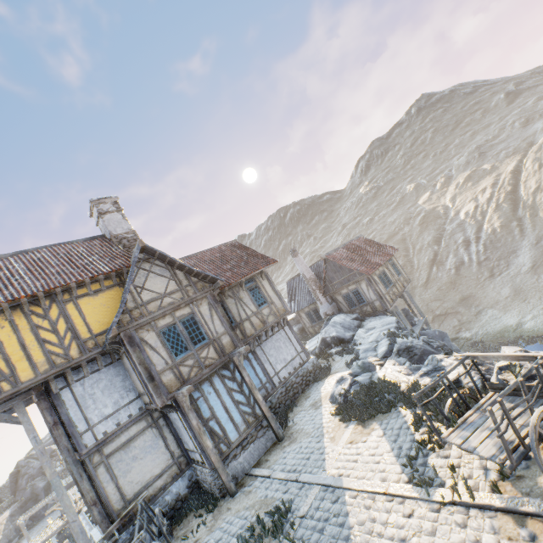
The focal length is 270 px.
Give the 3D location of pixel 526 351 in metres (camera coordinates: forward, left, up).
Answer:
(7.10, -6.67, -2.10)

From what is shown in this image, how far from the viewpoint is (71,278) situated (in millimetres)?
11125

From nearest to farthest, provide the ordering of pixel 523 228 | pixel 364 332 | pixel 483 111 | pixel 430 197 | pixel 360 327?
pixel 364 332 → pixel 360 327 → pixel 523 228 → pixel 430 197 → pixel 483 111

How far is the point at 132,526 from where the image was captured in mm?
9500

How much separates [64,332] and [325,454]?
10463 millimetres

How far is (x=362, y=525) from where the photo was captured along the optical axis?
5.82 metres

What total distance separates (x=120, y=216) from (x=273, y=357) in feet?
37.9

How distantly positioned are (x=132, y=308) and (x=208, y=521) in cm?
776

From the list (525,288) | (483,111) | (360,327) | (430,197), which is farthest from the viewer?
(483,111)

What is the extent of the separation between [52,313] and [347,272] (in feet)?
59.7

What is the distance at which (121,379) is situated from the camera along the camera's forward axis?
11328 mm

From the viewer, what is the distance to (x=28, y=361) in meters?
9.45

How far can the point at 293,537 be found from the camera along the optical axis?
6457 mm

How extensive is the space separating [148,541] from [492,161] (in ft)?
230

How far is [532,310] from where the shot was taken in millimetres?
26547

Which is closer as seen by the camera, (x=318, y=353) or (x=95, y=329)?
(x=95, y=329)

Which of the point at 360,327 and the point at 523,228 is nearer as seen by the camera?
the point at 360,327

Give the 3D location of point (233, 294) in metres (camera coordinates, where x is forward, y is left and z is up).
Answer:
(14.55, 2.02, -1.25)

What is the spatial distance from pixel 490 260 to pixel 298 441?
38116 mm

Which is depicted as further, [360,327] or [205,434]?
[360,327]

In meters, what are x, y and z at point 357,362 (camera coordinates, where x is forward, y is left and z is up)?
(12.83, -4.07, -4.31)

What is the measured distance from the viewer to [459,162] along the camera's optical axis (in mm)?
62094

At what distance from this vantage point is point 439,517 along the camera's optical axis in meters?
5.11
